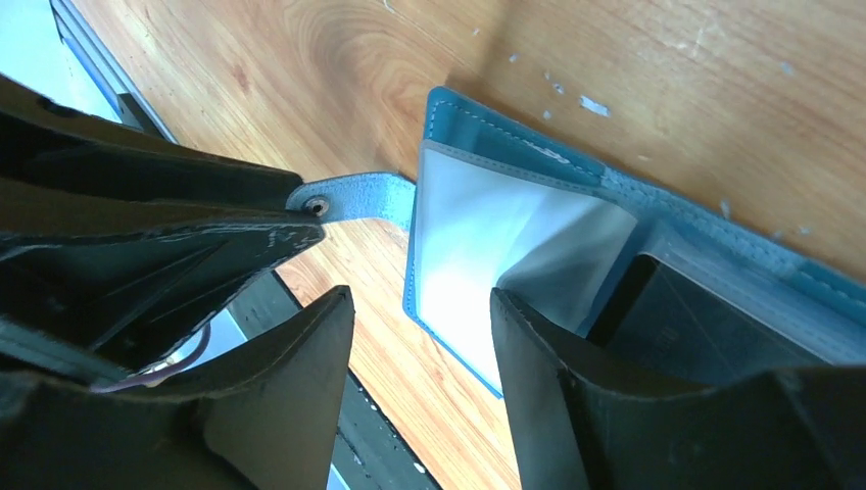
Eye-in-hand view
Does the black credit card at (x=694, y=316) lie left or right of the jaws?
right
